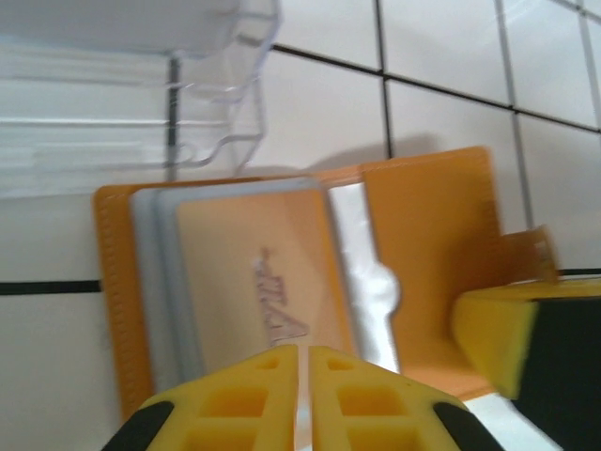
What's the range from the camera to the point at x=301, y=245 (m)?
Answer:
0.137
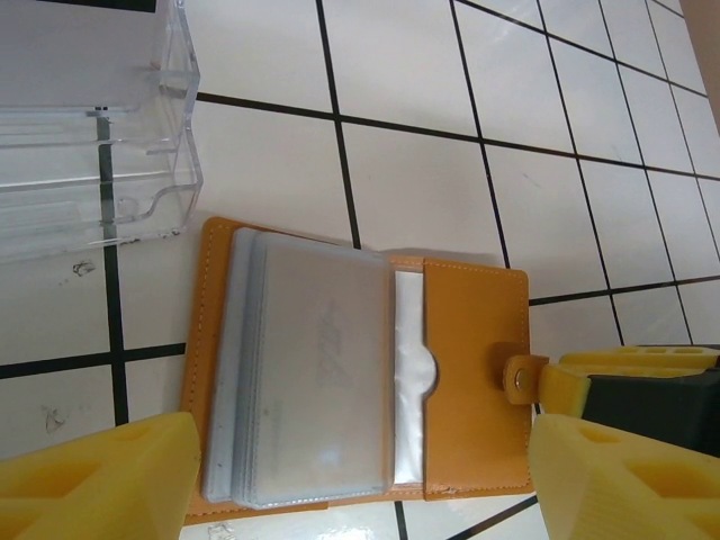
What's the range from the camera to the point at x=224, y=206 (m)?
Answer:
0.175
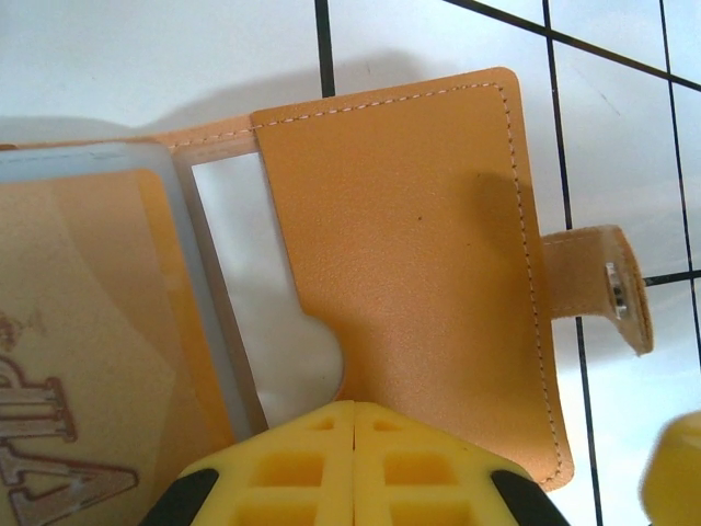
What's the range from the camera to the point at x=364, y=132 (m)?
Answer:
0.090
